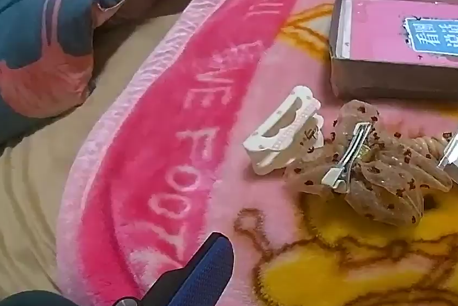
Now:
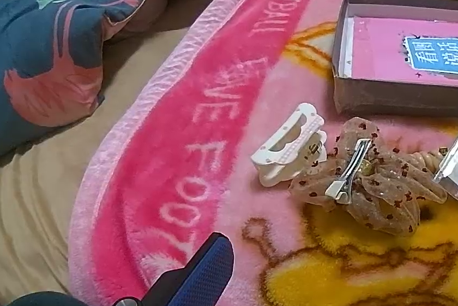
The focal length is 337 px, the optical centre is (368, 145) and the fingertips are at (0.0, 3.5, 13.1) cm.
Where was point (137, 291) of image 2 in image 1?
[128, 288]
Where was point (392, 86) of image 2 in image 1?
[393, 68]
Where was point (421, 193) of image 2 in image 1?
[425, 181]
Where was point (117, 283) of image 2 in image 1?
[105, 280]
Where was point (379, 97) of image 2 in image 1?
[379, 80]
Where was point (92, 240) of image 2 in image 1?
[80, 234]
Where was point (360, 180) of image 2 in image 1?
[359, 168]
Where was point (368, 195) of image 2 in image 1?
[368, 184]
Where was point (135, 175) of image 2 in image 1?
[124, 165]
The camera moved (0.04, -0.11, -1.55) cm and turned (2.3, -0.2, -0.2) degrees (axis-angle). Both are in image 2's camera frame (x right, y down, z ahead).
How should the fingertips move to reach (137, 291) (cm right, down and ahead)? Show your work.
In image 1: (128, 288)
Lens distortion: too large to triangulate
Depth by eye: about 17.5 cm
Right of the camera: about -15.9 cm
Down from the camera: about 10.0 cm
From the fingertips = (right, down, depth) - fingertips = (-15.9, 10.0, 17.5) - (0.0, 3.5, 13.1) = (-15.9, 6.5, 4.4) cm
Between the fingers? no
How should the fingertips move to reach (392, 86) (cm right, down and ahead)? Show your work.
In image 1: (393, 68)
Lens distortion: small
Corrected for the turn = (393, 68) rotated by (-2.3, 0.2, 0.2) degrees = (394, 82)
Shift in y = 82 - 86 = -4 px, too small to triangulate
Depth by eye: about 28.9 cm
Right of the camera = (x - centre x) * depth / focal length = (392 - 368) * 28.9 / 337 = 2.1 cm
Down from the camera = (y - centre y) * depth / focal length = (86 - 145) * 28.9 / 337 = -5.1 cm
From the fingertips = (right, down, depth) - fingertips = (2.1, -5.1, 28.9) - (0.0, 3.5, 13.1) = (2.1, -8.6, 15.8) cm
Between the fingers? no
